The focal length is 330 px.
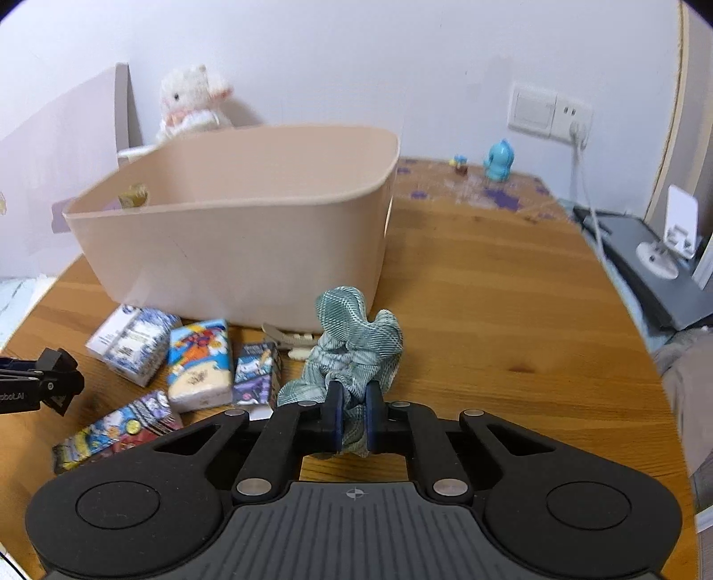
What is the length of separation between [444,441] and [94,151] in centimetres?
86.4

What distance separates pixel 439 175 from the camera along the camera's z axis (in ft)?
1.669

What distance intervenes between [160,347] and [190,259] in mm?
82

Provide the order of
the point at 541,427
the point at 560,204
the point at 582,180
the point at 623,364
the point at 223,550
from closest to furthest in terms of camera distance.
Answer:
1. the point at 223,550
2. the point at 541,427
3. the point at 623,364
4. the point at 560,204
5. the point at 582,180

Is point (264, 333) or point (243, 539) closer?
point (243, 539)

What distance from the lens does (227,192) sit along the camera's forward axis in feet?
1.232

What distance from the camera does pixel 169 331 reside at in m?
0.240

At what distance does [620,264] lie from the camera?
1.354 feet

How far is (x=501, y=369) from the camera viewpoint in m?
0.231

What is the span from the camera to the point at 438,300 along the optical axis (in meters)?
0.287

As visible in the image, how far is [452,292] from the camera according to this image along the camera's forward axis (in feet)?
0.966

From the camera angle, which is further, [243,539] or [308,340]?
[308,340]

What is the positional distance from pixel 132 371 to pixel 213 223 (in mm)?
131

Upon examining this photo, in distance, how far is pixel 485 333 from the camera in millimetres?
258

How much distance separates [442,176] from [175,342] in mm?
467

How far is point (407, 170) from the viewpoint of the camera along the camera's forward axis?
52.0 cm

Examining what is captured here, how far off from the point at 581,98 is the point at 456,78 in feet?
0.825

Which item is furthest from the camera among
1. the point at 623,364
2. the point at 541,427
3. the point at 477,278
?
the point at 477,278

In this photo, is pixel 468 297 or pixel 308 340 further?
pixel 468 297

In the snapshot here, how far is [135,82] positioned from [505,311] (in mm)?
833

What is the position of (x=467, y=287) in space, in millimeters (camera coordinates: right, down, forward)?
(107, -25, 300)

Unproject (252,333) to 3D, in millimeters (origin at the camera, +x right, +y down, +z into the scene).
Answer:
(-82, 16, 262)

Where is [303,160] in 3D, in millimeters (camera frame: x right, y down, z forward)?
(-55, -170, 339)
